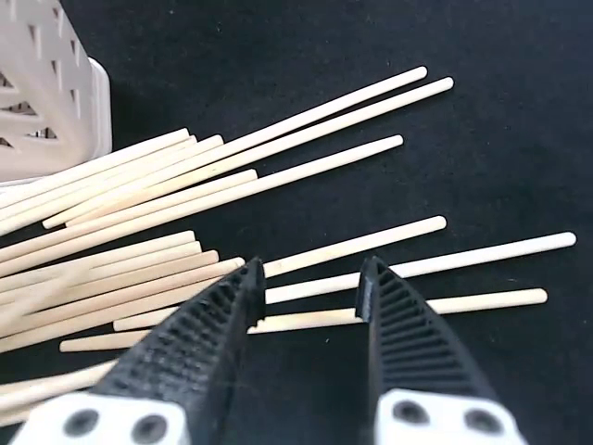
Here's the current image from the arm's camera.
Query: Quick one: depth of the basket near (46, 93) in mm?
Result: That's 149 mm.
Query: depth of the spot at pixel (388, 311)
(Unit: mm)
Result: The spot at pixel (388, 311) sits about 108 mm away.
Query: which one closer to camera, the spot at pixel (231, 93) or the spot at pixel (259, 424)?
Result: The spot at pixel (259, 424), I think.
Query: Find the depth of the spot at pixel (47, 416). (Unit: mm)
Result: That's 74 mm.
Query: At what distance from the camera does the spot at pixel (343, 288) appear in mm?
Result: Its depth is about 165 mm.
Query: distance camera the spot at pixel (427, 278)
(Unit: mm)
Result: It's about 168 mm away.
